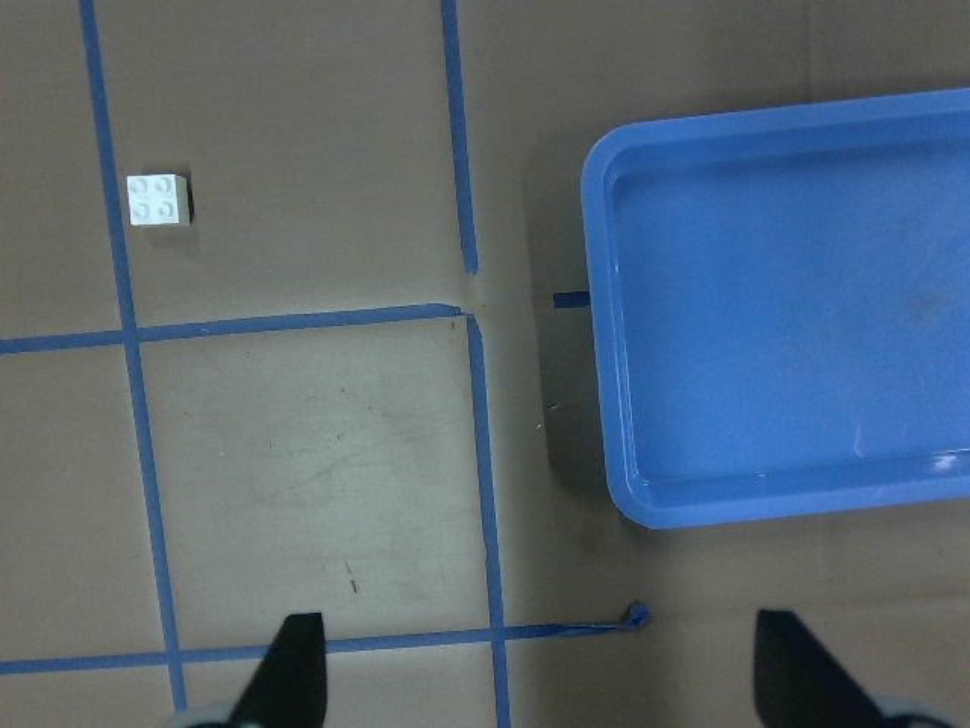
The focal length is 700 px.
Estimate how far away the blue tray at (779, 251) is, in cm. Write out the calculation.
True size ≈ 26.7 cm
Opposite edges: (772, 110), (809, 513)
Apparent size = √((809 − 772)² + (513 − 110)²) = 405 px
Depth = focal length × true size ÷ apparent size = 700 × 26.7 ÷ 405 = 46.1 cm
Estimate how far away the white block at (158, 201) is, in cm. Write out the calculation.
True size ≈ 3.3 cm
Opposite edges: (158, 175), (158, 225)
Apparent size = 225 − 175 = 50 px
Depth = focal length × true size ÷ apparent size = 700 × 3.3 ÷ 50 = 46.2 cm
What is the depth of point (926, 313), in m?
0.490
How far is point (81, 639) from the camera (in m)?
0.526
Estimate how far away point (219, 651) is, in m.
0.526
